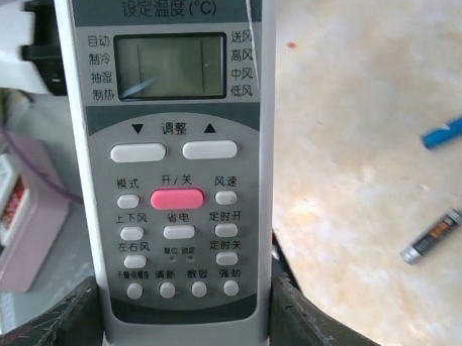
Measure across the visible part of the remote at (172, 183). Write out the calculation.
Physical size ≈ 5.2 cm
Edge pixels: (82, 183), (272, 183)
Size in the image = 272 − 82 = 190 px
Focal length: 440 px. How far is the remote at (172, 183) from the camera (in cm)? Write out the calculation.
Depth = focal length × physical size ÷ size in the image = 440 × 5.2 ÷ 190 = 12.0 cm
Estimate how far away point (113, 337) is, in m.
0.14
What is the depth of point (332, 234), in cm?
32.2
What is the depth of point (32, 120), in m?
0.73
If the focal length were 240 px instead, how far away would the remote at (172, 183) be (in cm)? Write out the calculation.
Depth = focal length × physical size ÷ size in the image = 240 × 5.2 ÷ 190 = 6.6 cm
